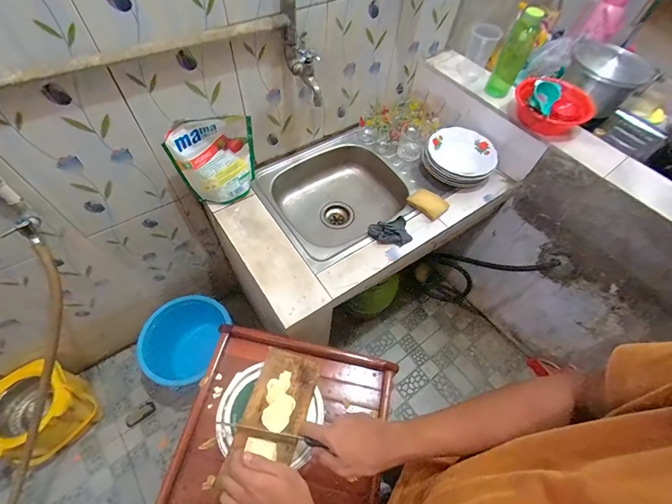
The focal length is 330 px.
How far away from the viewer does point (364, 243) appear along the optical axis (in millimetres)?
899

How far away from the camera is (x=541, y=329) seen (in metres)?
1.266

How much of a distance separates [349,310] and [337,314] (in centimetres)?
6.7

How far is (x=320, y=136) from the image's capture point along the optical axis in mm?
1052

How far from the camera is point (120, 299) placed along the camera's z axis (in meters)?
1.091

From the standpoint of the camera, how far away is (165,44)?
0.630m

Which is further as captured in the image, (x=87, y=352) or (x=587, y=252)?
(x=87, y=352)

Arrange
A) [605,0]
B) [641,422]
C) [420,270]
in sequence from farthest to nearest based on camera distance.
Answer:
1. [605,0]
2. [420,270]
3. [641,422]

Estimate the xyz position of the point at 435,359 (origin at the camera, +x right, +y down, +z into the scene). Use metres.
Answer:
(0.427, 0.463, 1.415)

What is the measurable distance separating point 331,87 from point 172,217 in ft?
1.969

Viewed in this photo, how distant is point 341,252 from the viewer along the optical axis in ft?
2.909

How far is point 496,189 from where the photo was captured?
1.017 meters

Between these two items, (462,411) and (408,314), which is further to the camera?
(408,314)

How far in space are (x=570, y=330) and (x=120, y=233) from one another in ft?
4.889

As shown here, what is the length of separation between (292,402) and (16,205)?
2.266 feet

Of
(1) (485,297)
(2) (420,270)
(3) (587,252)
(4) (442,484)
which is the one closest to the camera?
(4) (442,484)

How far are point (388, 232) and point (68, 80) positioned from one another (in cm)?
73.0

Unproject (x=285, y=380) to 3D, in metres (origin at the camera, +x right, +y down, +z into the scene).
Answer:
(-0.086, 0.218, 0.559)

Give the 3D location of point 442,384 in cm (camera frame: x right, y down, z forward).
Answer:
(44.1, 54.6, 136.0)

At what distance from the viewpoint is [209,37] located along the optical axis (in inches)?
25.50

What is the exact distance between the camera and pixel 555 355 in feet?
4.259

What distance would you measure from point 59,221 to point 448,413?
36.10 inches

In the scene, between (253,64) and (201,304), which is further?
(201,304)
